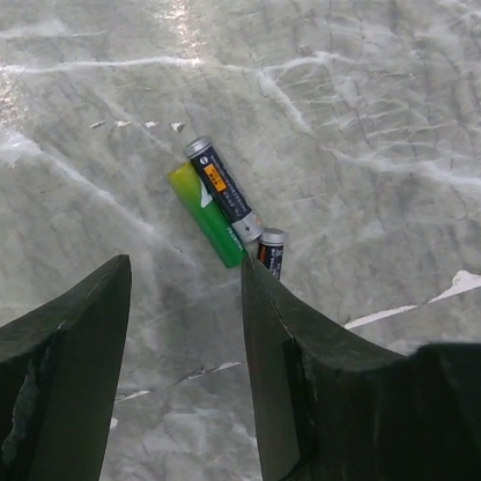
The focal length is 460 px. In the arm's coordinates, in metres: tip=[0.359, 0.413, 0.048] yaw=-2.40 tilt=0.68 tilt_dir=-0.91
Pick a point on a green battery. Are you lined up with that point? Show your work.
Green battery: at (186, 184)
Going straight down, the gripper lands at: (181, 243)
Error right in the image ~ 0.002 m
Error up in the image ~ 0.024 m
Image right, in the arm's axes = (cos(yaw), sin(yaw)) = (cos(-2.40), sin(-2.40)) = (-0.737, -0.675)
Image up, in the arm's axes = (-sin(yaw), cos(yaw)) = (0.675, -0.737)
Move = error right * image right + error up * image up = 0.002 * (-0.737, -0.675) + 0.024 * (0.675, -0.737) = (0.015, -0.019) m
Target = tip + move = (0.359, 0.413) + (0.015, -0.019) = (0.374, 0.394) m
Length of the move = sqrt(0.015**2 + (-0.019)**2) = 0.024 m
Lined up (within 0.02 m)? 0.024 >= 0.02, so no
